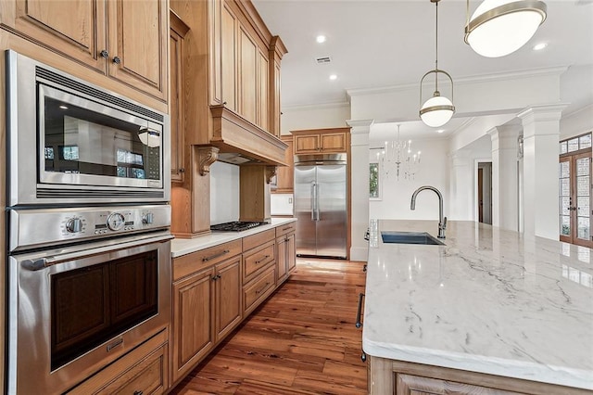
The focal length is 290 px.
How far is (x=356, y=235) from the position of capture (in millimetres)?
5070

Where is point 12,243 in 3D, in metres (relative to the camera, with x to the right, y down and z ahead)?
(-0.90, 0.15, 0.90)

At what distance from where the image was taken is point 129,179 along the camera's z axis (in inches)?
51.8

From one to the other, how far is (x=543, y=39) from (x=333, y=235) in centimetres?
383

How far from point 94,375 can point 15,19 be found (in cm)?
132

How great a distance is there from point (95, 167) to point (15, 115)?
0.31 meters

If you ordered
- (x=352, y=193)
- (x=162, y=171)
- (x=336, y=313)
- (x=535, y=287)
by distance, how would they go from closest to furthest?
(x=535, y=287) → (x=162, y=171) → (x=336, y=313) → (x=352, y=193)

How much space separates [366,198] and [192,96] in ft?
11.6

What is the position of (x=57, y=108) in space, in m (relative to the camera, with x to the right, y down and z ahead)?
(-0.86, -0.32, 1.03)

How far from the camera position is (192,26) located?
2.21 m

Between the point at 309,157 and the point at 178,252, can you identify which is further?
the point at 309,157

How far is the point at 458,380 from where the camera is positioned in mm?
561

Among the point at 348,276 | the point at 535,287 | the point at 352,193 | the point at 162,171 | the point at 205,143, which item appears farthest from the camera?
the point at 352,193

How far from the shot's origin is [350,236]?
5.13 m

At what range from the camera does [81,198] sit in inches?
43.1

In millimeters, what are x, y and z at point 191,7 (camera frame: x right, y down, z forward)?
(-817, -1472, 2217)

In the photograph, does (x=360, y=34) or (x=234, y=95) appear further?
(x=360, y=34)

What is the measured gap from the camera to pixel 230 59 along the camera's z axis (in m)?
2.50

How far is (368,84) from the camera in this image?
461cm

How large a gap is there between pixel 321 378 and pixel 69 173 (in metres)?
1.78

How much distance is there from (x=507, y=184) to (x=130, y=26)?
20.8 ft

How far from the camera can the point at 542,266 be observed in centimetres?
118
